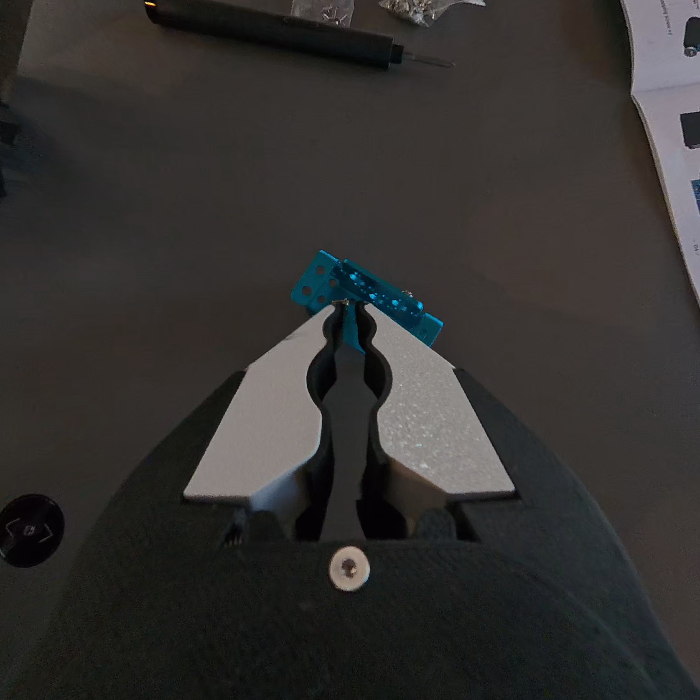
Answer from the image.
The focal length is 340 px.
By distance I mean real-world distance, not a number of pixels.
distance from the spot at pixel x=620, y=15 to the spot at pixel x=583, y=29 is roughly 2.8 centimeters
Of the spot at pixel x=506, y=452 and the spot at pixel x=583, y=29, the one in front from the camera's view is the spot at pixel x=506, y=452.
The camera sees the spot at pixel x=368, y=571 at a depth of 5.2 centimeters.
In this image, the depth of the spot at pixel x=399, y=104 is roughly 20.4 centimeters.
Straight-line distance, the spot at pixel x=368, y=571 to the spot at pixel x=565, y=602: 2.8 centimeters.
